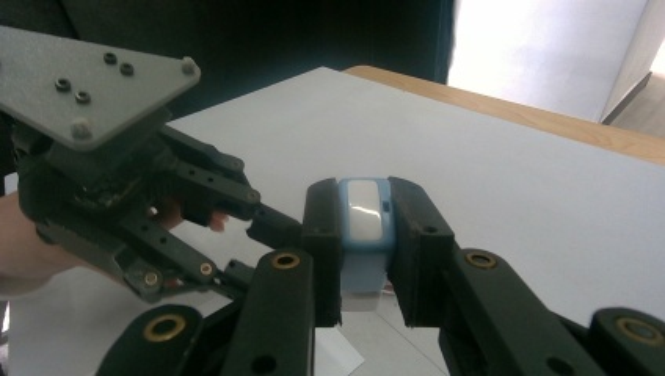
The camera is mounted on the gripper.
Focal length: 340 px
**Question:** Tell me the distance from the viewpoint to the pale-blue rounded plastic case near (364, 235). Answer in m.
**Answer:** 0.088

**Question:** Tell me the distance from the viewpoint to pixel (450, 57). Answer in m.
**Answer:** 1.702

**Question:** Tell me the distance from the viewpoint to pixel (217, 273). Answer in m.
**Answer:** 0.154

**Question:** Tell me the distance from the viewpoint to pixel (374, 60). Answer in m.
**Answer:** 1.571

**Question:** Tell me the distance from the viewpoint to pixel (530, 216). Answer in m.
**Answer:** 0.278

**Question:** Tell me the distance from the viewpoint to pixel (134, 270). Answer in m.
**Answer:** 0.143

